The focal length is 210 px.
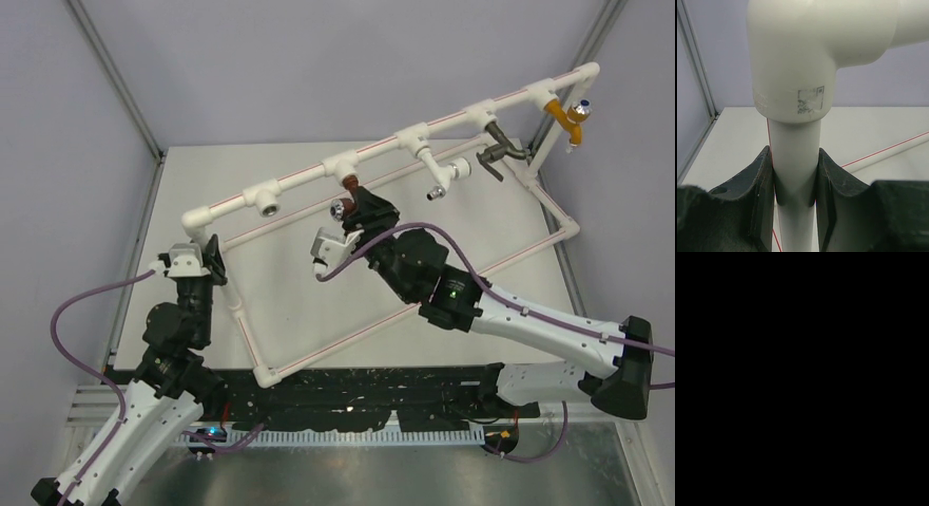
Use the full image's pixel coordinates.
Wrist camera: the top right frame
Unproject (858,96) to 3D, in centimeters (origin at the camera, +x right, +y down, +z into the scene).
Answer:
(19.6, -10.2, 72.6)

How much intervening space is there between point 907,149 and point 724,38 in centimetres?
61.5

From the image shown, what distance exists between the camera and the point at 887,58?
64.2cm

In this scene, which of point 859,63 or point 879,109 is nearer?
point 859,63

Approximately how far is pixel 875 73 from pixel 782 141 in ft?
2.138

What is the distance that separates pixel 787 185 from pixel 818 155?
0.026 metres

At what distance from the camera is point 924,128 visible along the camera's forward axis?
63.2 centimetres

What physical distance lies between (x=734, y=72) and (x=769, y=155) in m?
0.618

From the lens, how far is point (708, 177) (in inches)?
19.46

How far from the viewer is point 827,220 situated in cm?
7.6

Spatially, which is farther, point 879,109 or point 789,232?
point 879,109

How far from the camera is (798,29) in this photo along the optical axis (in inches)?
2.46

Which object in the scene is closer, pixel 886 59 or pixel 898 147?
pixel 898 147

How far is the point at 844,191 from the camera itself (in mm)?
70

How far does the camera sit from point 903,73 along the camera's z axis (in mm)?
670

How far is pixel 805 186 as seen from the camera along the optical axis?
0.114 metres

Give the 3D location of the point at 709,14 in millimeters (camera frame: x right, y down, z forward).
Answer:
(-261, -313, 569)
